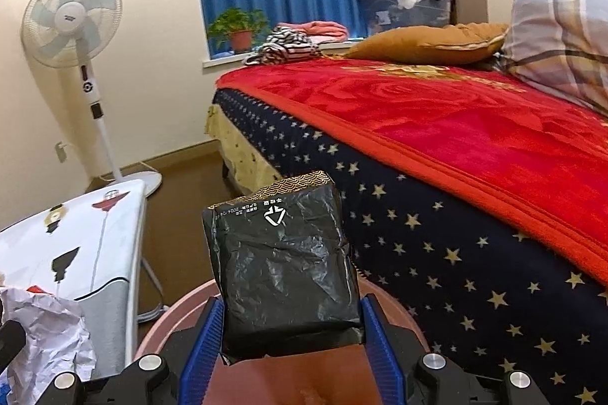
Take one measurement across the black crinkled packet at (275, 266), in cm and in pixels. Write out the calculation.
Actual size ≈ 5.9 cm
Edge pixels: (214, 276), (349, 256)
Size in the image = sqrt((349 - 214)^2 + (276 - 256)^2) = 136 px
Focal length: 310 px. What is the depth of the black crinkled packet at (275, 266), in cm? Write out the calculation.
Depth = focal length * actual size / size in the image = 310 * 5.9 / 136 = 13.4 cm
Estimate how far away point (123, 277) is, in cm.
30.6
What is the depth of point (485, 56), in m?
0.647
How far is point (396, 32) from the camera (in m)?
0.676
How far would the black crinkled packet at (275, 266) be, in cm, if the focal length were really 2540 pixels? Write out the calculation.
Depth = focal length * actual size / size in the image = 2540 * 5.9 / 136 = 110.2 cm
